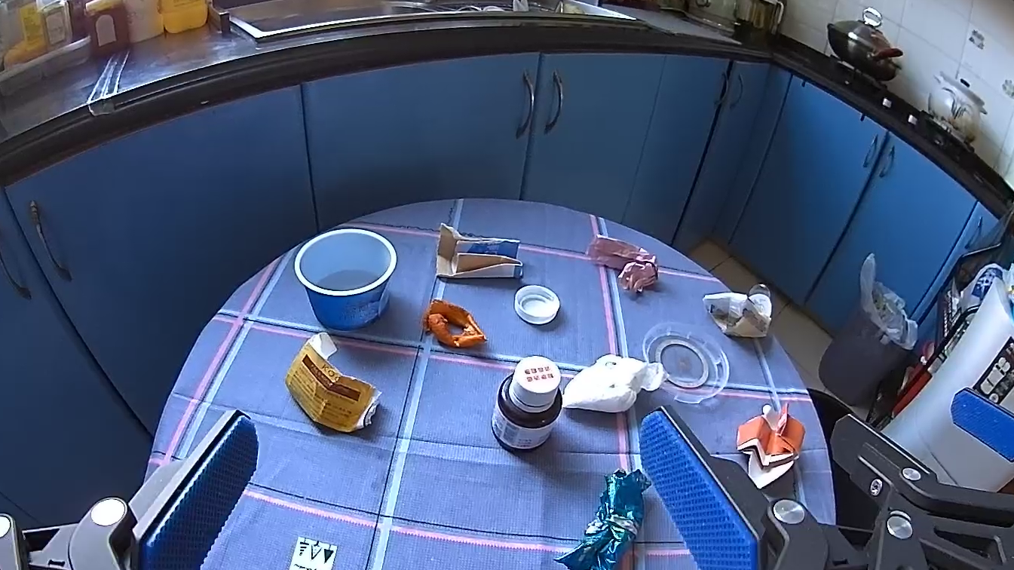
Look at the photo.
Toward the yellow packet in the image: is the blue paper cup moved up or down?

Down.

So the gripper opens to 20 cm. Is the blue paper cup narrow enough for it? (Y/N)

Y.

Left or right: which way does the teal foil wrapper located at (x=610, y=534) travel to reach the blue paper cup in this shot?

Left.

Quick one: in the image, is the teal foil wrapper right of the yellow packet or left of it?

Right.

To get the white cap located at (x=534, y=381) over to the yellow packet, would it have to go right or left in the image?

Left.

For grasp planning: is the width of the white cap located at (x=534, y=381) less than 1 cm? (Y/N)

N.

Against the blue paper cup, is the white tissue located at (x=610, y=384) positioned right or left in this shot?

Right.

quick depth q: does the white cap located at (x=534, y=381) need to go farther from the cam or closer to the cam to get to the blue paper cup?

Farther.

